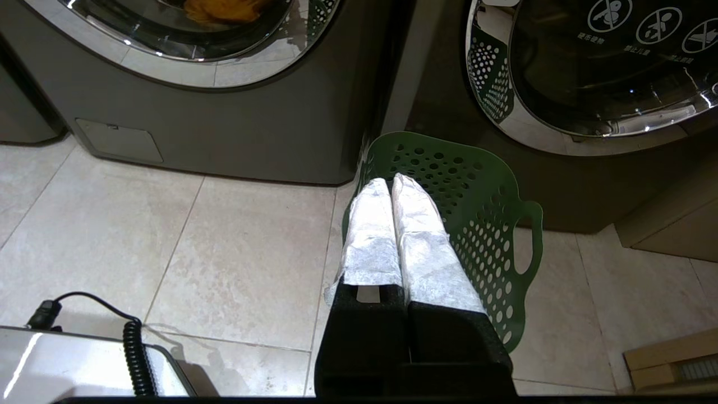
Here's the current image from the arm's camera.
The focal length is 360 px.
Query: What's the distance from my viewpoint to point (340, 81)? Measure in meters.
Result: Around 0.691 meters.
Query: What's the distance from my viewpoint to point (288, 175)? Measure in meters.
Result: Around 0.938 meters.
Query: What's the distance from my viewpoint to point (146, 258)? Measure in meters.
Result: Around 0.811 meters.
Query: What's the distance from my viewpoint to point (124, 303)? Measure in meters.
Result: Around 0.752 meters.
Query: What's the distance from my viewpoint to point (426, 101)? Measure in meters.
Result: Around 0.704 meters.
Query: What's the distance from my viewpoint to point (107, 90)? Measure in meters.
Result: Around 0.725 meters.
